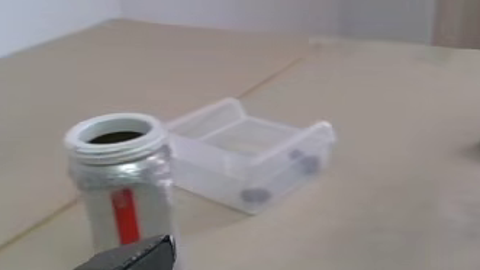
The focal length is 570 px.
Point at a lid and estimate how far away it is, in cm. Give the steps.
Location: (110, 140)
Edges: (66, 146), (166, 130)
Size in the image = √((166 − 66)² + (146 − 130)²) = 101 px
True size ≈ 4.4 cm
Depth = focal length × true size / size in the image = 570 × 4.4 / 101 = 24.8 cm
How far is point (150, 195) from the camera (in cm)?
26.5
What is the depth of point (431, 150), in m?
0.47
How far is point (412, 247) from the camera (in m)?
0.35
